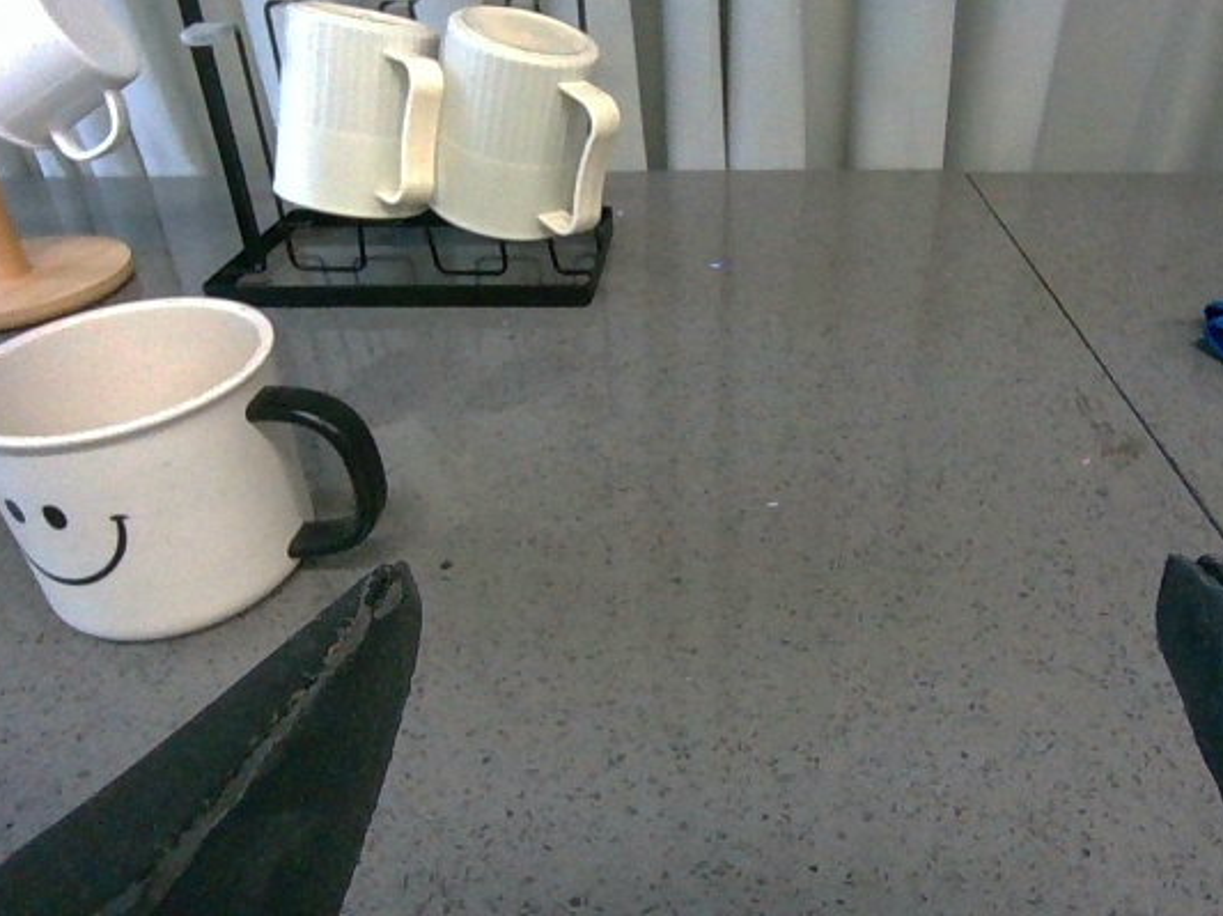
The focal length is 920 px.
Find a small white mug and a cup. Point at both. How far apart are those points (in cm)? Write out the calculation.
Small white mug: at (361, 76), depth: about 45.7 cm
Cup: at (122, 428), depth: about 26.1 cm
Difference in the image plane: about 16.5 cm
Depth difference = 45.7 - 26.1 = 19.6 cm
Total distance = sqrt(difference in the image plane^2 + depth difference^2) = sqrt(16.5^2 + 19.6^2) = 25.6 cm
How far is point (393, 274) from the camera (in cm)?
57.2
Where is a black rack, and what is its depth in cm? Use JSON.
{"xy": [315, 260], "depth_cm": 59.2}
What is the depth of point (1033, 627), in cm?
30.8
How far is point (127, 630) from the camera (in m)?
0.298
